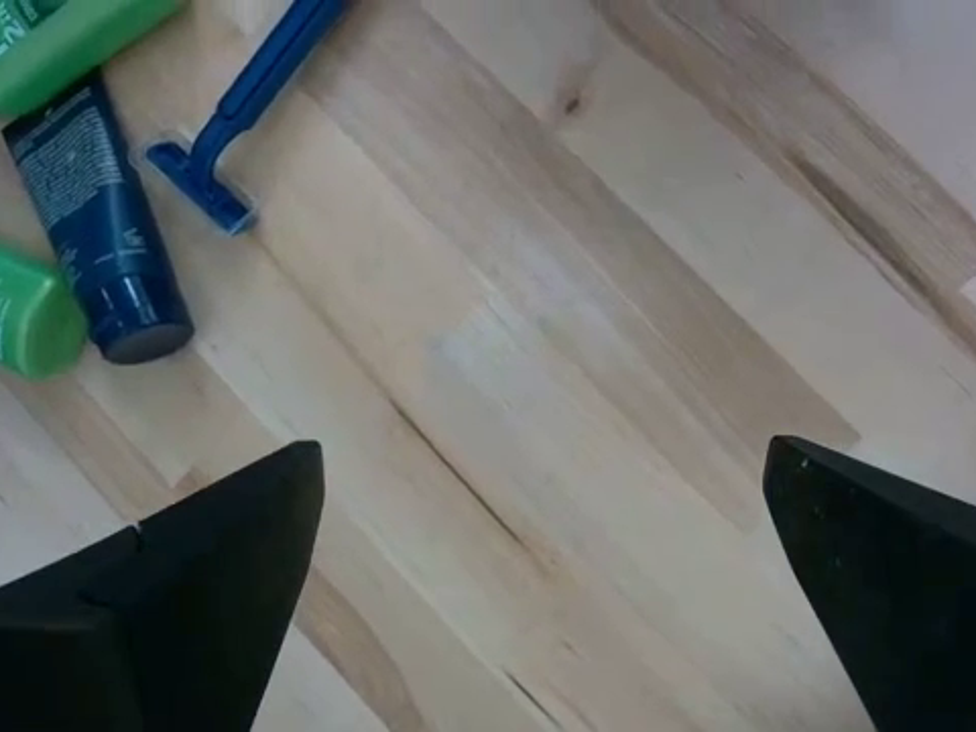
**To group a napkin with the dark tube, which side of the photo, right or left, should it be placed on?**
Left

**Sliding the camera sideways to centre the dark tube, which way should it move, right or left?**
Left

